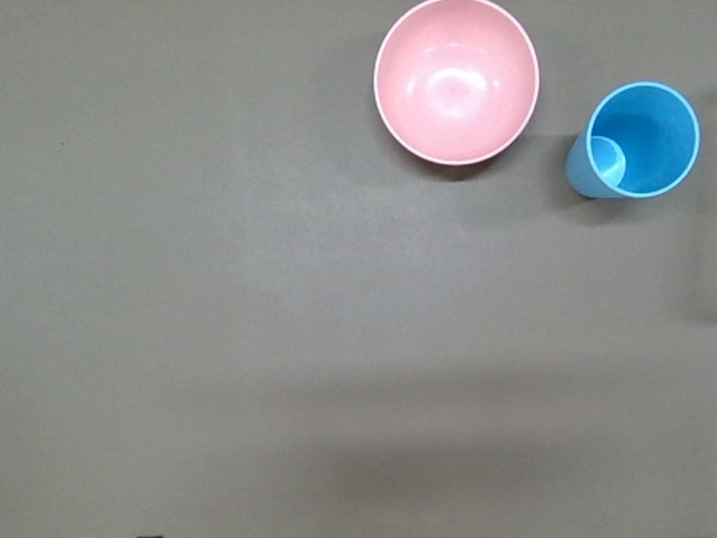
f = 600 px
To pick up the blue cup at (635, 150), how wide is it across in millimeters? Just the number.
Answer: 88
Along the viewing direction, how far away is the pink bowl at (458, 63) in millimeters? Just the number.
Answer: 519
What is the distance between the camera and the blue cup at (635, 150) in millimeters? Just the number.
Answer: 515
